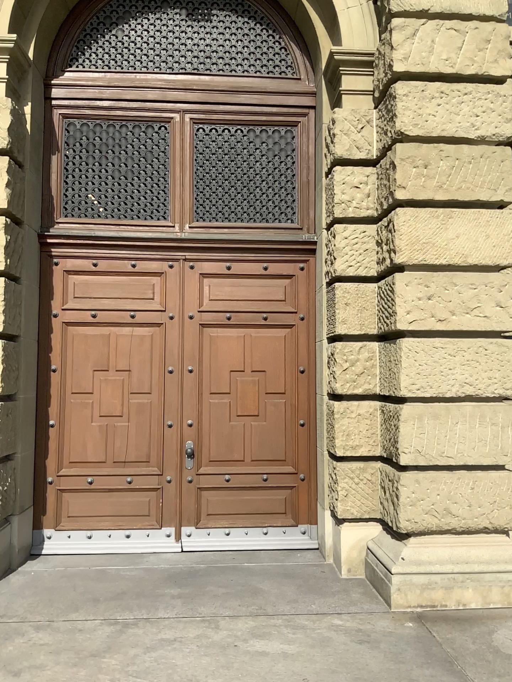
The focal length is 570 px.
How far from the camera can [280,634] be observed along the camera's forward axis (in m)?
3.59

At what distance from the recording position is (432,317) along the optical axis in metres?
4.37

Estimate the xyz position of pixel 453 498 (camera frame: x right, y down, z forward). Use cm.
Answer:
(148, 123, 425)

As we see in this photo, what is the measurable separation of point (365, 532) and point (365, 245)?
236cm

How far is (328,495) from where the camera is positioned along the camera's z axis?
16.3 ft

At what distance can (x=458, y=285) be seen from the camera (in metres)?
4.37

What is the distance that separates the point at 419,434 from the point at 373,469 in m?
0.53

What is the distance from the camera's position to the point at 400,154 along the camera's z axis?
4.50 m

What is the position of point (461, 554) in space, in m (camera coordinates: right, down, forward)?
(1.49, 1.60, 4.11)

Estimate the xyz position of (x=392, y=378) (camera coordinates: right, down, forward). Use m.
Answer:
(1.09, 0.36, 4.53)

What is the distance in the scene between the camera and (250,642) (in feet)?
11.4

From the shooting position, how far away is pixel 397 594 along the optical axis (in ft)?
13.1

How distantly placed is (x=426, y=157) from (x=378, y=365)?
1682 millimetres

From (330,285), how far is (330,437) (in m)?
1.32

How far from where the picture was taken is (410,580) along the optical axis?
13.2 feet

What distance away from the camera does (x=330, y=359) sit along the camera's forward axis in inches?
193

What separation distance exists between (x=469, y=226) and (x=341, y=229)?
106 cm
